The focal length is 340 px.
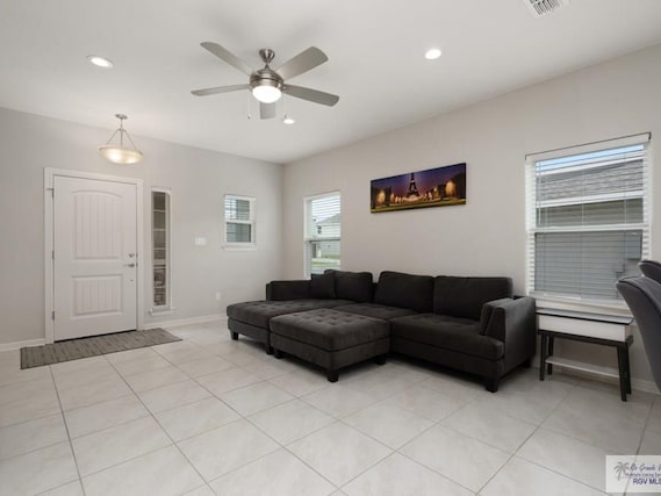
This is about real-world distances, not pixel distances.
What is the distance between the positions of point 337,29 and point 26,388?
12.5 ft

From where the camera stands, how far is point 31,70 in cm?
295

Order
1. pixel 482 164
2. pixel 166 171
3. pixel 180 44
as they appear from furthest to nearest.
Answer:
pixel 166 171
pixel 482 164
pixel 180 44

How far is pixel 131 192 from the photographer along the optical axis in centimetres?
465

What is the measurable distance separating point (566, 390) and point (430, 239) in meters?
2.00

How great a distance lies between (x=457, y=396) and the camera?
107 inches

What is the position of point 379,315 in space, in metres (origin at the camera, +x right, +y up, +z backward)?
(0.52, -0.73, -3.67)

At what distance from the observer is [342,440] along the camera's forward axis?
81.1 inches

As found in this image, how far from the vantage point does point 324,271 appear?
530cm

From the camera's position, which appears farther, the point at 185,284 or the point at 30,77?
the point at 185,284

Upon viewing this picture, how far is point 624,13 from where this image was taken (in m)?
2.37

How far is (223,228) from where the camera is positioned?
557 centimetres

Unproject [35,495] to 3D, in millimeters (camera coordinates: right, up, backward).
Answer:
(-1402, -1174, -1562)

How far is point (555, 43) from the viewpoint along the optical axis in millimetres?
2696

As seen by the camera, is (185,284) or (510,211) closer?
(510,211)

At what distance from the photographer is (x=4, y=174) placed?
12.2 feet

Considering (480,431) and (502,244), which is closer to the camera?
(480,431)

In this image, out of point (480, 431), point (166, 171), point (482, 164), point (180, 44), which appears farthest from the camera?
point (166, 171)

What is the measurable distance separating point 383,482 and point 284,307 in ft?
8.49

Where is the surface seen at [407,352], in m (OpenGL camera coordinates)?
(0.75, -1.03, -3.34)

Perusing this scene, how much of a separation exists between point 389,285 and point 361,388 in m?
1.67

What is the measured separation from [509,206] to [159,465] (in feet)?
11.9

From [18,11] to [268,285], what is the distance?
352cm
